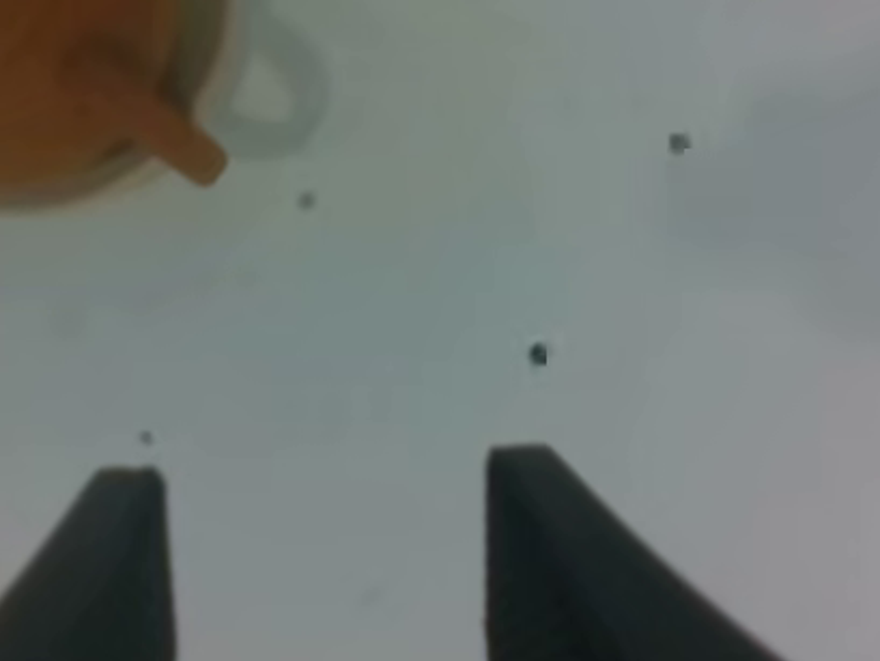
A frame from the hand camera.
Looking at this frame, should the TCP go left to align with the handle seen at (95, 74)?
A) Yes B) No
A
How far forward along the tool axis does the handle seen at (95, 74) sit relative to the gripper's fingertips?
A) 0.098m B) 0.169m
B
